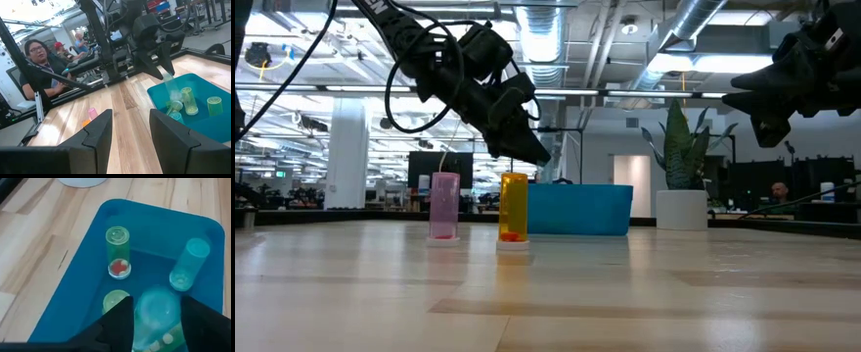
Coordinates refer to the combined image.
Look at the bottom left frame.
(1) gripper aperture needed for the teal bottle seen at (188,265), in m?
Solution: 0.023 metres.
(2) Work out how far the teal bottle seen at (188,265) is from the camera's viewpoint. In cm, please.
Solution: 19.6 centimetres.
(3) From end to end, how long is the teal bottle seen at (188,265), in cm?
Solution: 6.6 centimetres.
